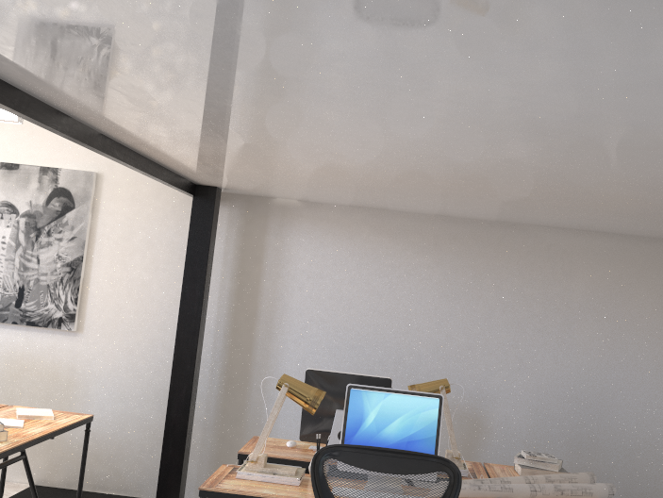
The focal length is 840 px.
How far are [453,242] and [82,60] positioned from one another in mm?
3904

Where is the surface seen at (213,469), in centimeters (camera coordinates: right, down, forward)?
(-85, 160, 615)

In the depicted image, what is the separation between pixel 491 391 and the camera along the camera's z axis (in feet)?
19.7

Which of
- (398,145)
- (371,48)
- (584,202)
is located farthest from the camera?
(584,202)

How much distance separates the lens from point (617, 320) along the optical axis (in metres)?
5.97

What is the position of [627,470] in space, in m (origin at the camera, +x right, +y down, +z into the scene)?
(2.12, 1.58, 5.91)

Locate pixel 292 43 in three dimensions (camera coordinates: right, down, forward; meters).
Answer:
(-0.10, -0.52, 2.14)

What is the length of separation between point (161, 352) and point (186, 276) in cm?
71

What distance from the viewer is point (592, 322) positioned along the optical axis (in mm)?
5983

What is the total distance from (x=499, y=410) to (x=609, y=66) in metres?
4.35

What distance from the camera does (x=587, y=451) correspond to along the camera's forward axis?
5935 mm

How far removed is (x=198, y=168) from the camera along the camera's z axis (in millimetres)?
4959

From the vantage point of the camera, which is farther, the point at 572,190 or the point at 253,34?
the point at 572,190

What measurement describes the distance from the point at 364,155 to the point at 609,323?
3042 millimetres

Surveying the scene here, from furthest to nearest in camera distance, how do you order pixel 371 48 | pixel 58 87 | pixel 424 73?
1. pixel 58 87
2. pixel 424 73
3. pixel 371 48

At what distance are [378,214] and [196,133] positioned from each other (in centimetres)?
263

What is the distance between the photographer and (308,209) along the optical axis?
6190 millimetres

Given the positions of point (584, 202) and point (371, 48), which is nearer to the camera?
point (371, 48)

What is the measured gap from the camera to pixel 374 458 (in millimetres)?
3230

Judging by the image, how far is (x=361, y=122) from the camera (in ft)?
9.94

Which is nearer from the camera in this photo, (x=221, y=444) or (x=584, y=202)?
(x=584, y=202)

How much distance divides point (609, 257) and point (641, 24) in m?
4.56

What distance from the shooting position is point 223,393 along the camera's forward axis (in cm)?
617
